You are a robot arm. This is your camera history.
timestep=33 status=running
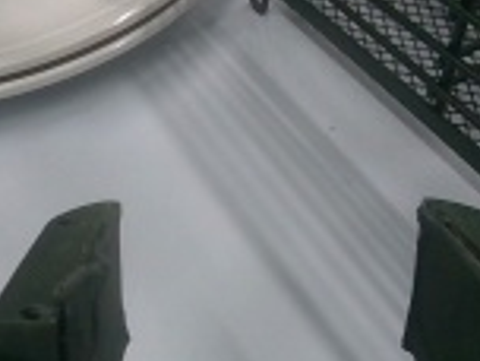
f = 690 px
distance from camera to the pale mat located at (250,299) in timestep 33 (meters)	0.174
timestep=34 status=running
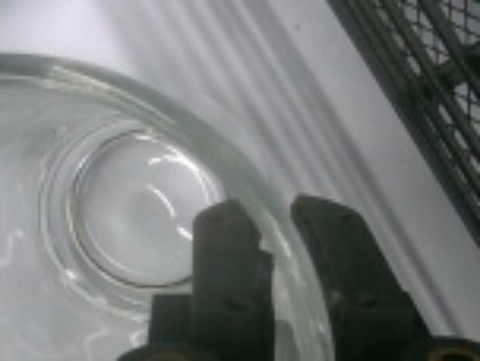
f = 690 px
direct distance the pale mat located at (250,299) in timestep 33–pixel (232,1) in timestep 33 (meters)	0.118
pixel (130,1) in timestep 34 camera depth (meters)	0.179
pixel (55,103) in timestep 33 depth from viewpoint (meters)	0.220
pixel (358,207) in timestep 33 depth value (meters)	0.189
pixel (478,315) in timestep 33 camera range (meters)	0.080
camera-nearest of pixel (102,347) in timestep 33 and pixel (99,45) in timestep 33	pixel (102,347) in timestep 33
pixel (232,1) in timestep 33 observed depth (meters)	0.245
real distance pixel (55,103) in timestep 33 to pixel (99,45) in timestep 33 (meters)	0.027
